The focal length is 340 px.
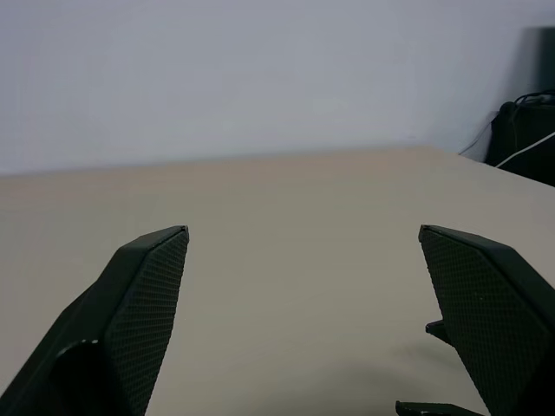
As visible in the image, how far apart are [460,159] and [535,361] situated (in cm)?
83.4

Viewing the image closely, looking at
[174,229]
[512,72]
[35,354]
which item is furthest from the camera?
[512,72]

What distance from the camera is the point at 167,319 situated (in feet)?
0.28

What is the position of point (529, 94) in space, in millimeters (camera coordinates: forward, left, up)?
(900, -672, 309)

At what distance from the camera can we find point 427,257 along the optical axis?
0.331ft

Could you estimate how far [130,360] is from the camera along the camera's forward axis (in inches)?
2.50

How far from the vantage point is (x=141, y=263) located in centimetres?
7.1

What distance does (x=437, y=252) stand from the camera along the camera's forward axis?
0.310ft

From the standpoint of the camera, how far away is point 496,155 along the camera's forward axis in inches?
36.48

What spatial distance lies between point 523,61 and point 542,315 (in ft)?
3.49

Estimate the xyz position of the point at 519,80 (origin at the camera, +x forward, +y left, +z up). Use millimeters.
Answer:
(876, -630, 337)

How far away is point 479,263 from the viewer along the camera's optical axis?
7.4cm

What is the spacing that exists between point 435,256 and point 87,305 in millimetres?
86

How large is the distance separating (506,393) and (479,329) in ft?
0.04

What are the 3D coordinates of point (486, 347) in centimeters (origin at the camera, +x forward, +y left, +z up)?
(7.2, -4.5, -3.0)

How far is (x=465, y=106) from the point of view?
2.834ft

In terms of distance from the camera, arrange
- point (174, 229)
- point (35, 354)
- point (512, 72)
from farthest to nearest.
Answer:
point (512, 72) → point (174, 229) → point (35, 354)

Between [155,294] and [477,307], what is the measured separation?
7.1 centimetres

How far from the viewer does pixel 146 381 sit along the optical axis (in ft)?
0.23

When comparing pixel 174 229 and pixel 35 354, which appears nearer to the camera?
pixel 35 354

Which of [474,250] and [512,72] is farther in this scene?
[512,72]

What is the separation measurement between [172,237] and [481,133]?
1036mm
